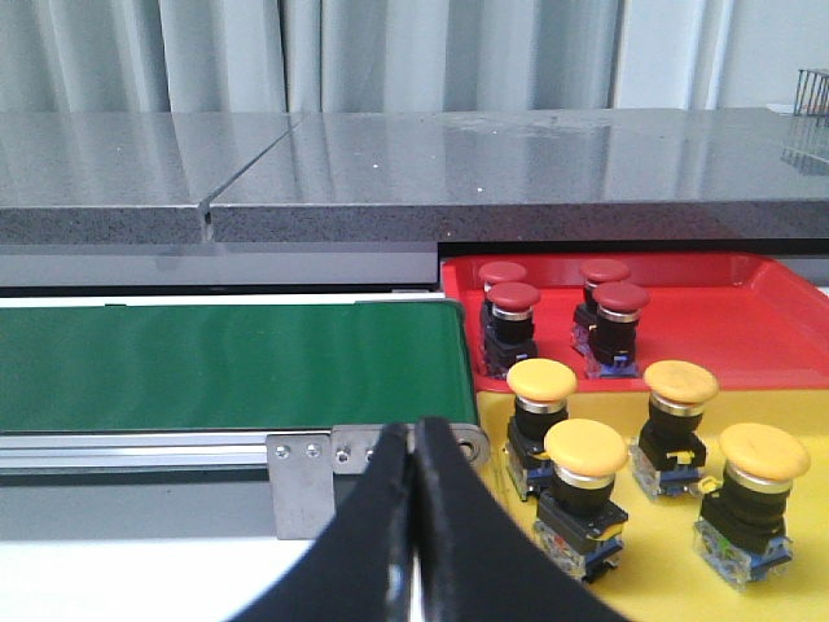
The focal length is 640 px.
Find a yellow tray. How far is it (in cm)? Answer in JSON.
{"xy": [663, 582], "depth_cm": 32.3}
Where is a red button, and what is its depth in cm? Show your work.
Pixel: (511, 297)
Opposite edges: (487, 297), (539, 297)
Apparent span = 539 − 487 = 52 px
True span ≈ 3.7 cm
Depth = focal length × true span ÷ apparent span = 640 × 3.7 ÷ 52 = 45.5 cm
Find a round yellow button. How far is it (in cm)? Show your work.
Pixel: (583, 446)
Opposite edges: (546, 437), (626, 457)
Apparent span = √((626 − 546)² + (457 − 437)²) = 82 px
True span ≈ 3.7 cm
Depth = focal length × true span ÷ apparent span = 640 × 3.7 ÷ 82 = 28.9 cm
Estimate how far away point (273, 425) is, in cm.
32.9
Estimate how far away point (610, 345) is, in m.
0.46
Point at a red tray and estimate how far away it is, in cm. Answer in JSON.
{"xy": [735, 314], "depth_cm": 58.9}
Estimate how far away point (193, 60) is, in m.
1.18
